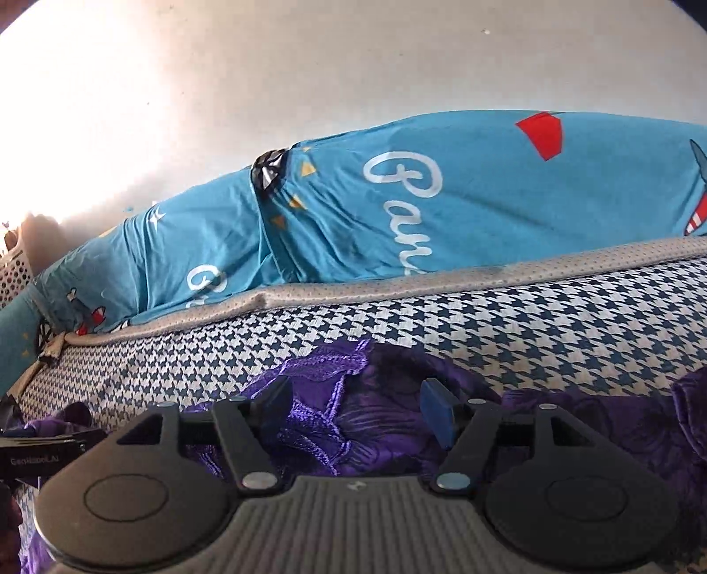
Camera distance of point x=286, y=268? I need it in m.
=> ~0.389 m
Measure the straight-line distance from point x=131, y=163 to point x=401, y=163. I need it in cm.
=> ~47.9 cm
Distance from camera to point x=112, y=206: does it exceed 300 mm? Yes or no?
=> Yes
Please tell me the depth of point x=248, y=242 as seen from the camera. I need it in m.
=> ~0.396 m
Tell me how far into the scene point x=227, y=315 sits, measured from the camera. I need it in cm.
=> ~40.7 cm
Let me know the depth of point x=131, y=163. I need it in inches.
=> ~17.7 in
